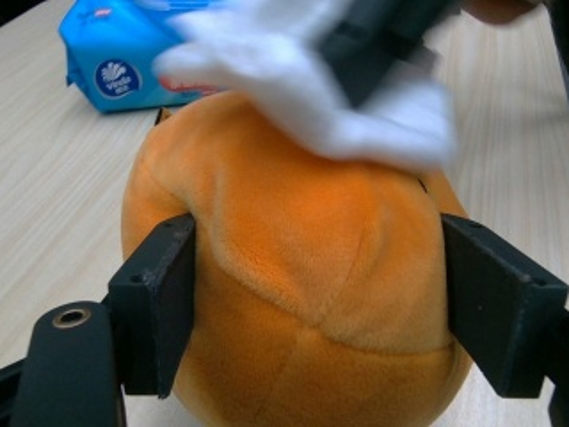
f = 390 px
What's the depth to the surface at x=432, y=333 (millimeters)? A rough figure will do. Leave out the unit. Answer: 81
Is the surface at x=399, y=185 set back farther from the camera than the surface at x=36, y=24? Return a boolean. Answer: false
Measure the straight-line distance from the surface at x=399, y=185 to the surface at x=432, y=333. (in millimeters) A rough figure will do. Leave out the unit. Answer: 32
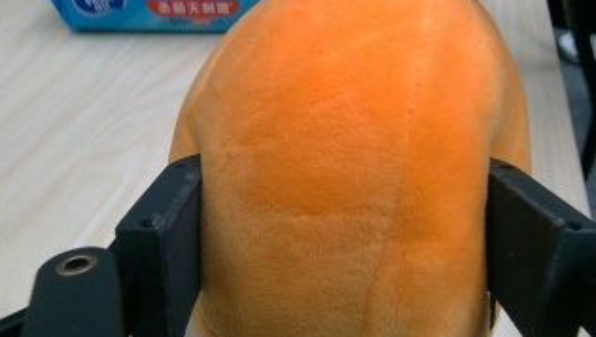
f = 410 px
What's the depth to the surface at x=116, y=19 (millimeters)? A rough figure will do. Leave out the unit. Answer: 278
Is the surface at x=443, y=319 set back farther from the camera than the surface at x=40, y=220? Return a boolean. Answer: false
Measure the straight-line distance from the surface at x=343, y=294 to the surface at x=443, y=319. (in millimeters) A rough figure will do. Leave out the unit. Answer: 19
